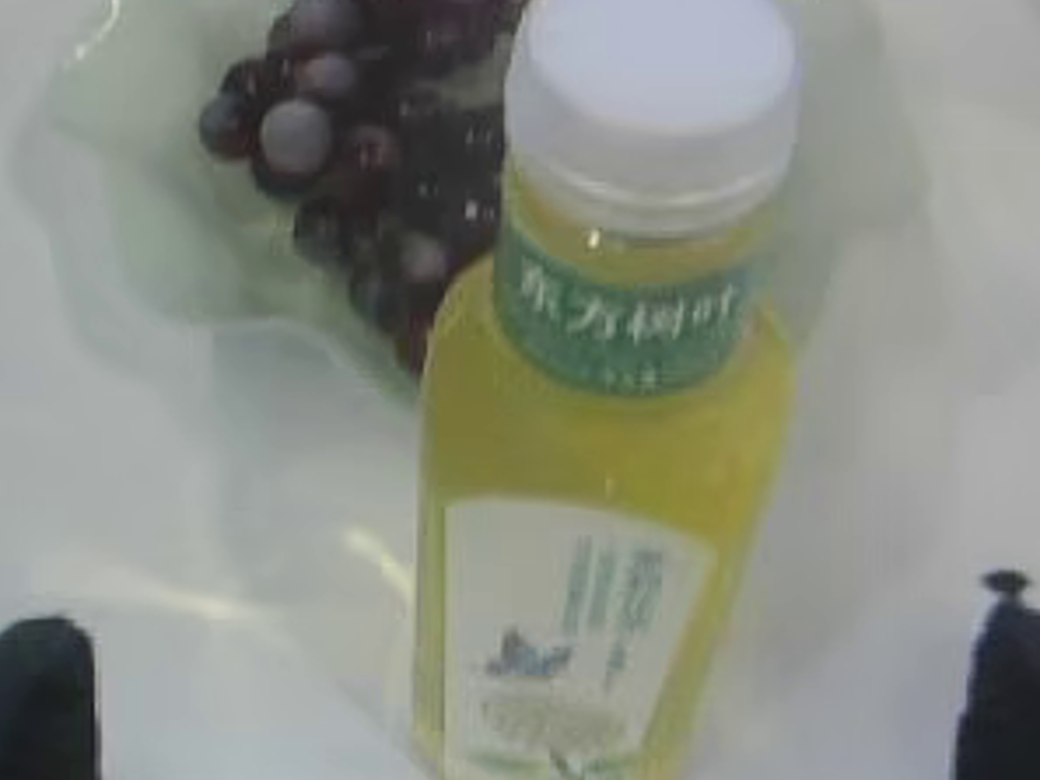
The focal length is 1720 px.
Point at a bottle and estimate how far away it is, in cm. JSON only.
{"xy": [607, 376], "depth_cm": 26.1}
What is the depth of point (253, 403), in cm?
43.9
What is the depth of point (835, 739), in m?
0.387
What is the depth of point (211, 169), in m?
0.458
